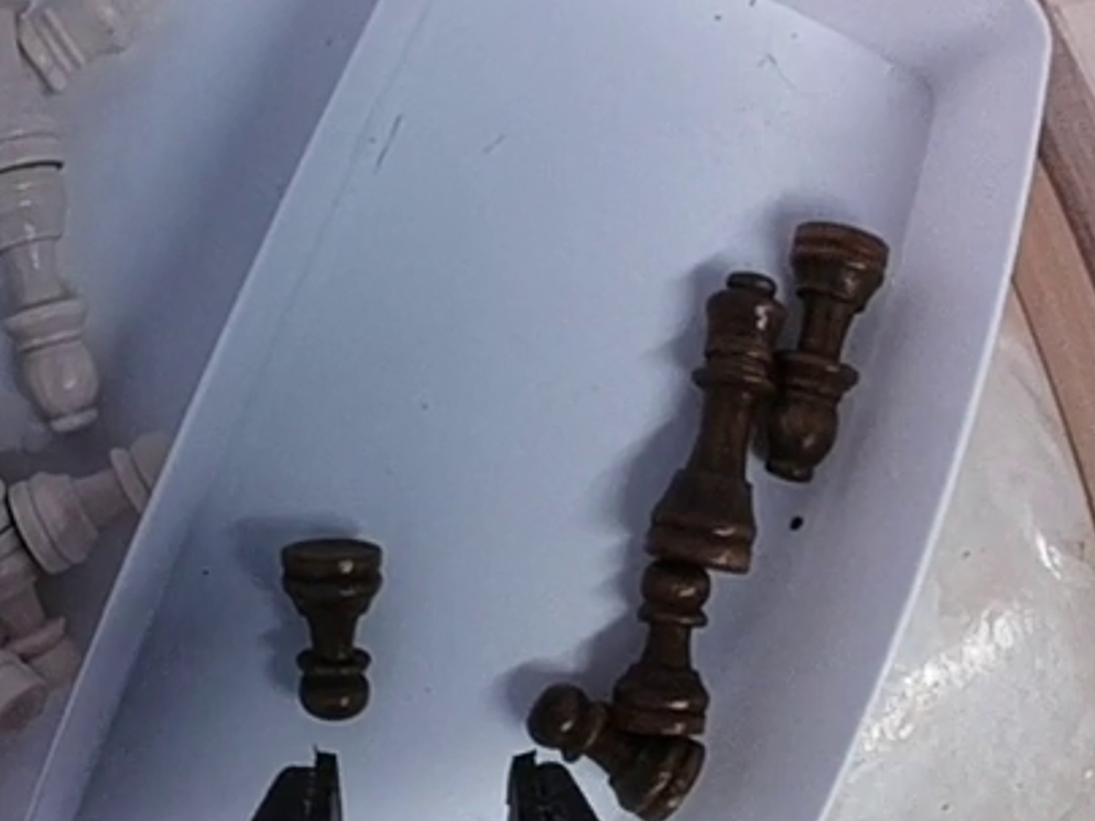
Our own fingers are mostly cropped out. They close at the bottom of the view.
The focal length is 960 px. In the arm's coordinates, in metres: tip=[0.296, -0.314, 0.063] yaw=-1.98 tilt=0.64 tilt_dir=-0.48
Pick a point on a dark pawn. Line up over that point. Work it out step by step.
Dark pawn: pixel (332, 578)
Where the gripper would land: (402, 703)
Offset right in the image ~ -0.010 m
Offset up in the image ~ 0.022 m
Image right, in the arm's axes = (cos(yaw), sin(yaw)) = (cos(-1.98), sin(-1.98)) = (-0.398, -0.917)
Image up, in the arm's axes = (-sin(yaw), cos(yaw)) = (0.917, -0.398)
Move = offset right * image right + offset up * image up = -0.010 * (-0.398, -0.917) + 0.022 * (0.917, -0.398) = (0.024, 0.000) m
Target = tip + move = (0.296, -0.314) + (0.024, 0.000) = (0.320, -0.314) m
Distance to move = sqrt(0.024**2 + 0.000**2) = 0.024 m
Lined up before the move (within 0.02 m)? 0.024 >= 0.02, so no
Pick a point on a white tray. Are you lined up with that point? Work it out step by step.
White tray: pixel (519, 58)
Where the gripper would land: (402, 703)
Offset right in the image ~ 0.023 m
Offset up in the image ~ 0.109 m
Image right, in the arm's axes = (cos(yaw), sin(yaw)) = (cos(-1.98), sin(-1.98)) = (-0.398, -0.917)
Image up, in the arm's axes = (-sin(yaw), cos(yaw)) = (0.917, -0.398)
Move = offset right * image right + offset up * image up = 0.023 * (-0.398, -0.917) + 0.109 * (0.917, -0.398) = (0.091, -0.064) m
Target = tip + move = (0.296, -0.314) + (0.091, -0.064) = (0.387, -0.378) m
Distance to move = sqrt(0.091**2 + (-0.064)**2) = 0.111 m
Lined up (within 0.02 m)? 0.111 >= 0.02, so no
